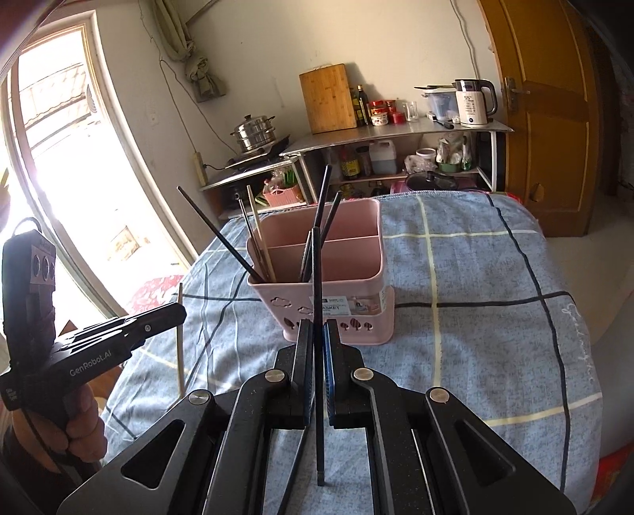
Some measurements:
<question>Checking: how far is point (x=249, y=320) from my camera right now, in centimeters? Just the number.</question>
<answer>37.1</answer>
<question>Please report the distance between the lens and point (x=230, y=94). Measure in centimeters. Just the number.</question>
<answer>139.0</answer>
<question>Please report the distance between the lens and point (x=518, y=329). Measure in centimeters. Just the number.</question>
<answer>20.8</answer>
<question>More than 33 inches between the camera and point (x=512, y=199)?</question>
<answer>No</answer>
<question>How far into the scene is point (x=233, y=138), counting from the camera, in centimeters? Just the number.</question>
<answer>161.3</answer>
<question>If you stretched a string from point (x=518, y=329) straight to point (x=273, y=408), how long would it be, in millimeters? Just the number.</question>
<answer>293</answer>
